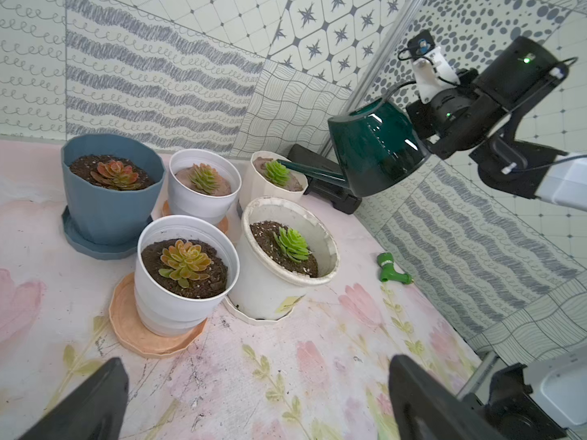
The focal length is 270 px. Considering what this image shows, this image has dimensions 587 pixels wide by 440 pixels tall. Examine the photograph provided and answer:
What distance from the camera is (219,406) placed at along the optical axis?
343 millimetres

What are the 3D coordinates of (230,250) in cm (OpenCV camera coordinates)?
(-9.2, 4.0, 38.0)

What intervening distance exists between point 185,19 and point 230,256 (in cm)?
46.2

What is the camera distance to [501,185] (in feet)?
1.25

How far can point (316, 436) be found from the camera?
38.4 centimetres

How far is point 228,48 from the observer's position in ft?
1.99

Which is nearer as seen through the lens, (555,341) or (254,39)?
(254,39)

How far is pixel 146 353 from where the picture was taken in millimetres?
326

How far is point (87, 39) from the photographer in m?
0.44

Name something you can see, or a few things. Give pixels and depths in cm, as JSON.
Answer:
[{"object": "cream pot", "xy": [257, 187], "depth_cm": 55.2}, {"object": "dark green watering can", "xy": [376, 148], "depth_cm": 54.3}, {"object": "green succulent", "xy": [276, 172], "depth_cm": 58.8}]

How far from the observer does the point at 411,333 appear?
64.4cm

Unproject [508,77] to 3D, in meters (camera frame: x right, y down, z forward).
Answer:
(0.252, -0.159, 0.359)

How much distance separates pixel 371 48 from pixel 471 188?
1.567ft

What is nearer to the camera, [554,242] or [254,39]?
[254,39]

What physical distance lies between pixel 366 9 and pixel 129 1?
0.60 m

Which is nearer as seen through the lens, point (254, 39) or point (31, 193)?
point (31, 193)

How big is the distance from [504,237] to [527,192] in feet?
1.37

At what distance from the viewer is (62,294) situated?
326 millimetres
